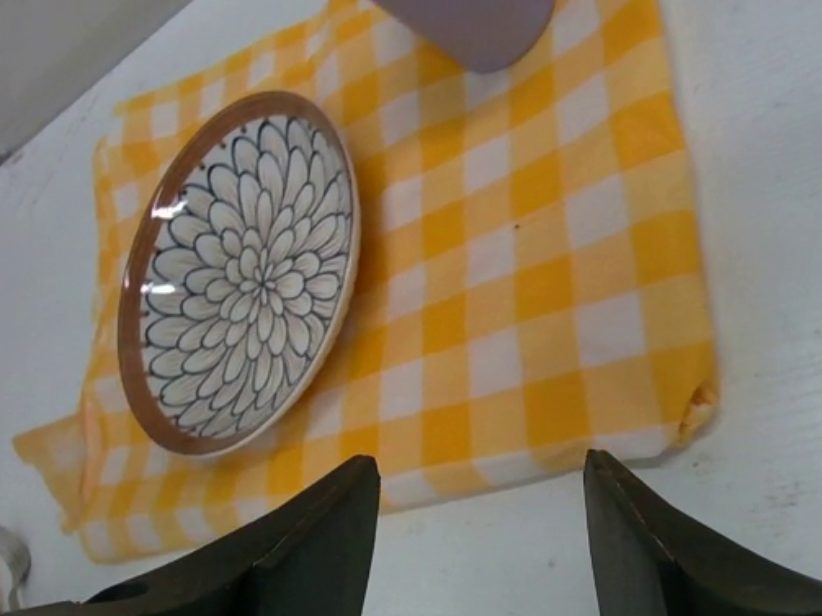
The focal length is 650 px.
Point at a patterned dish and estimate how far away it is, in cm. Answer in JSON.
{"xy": [244, 255], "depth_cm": 38.7}
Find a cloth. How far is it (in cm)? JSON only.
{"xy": [527, 329], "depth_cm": 25.8}
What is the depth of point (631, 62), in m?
0.25
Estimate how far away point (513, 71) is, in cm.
30.4
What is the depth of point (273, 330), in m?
0.36
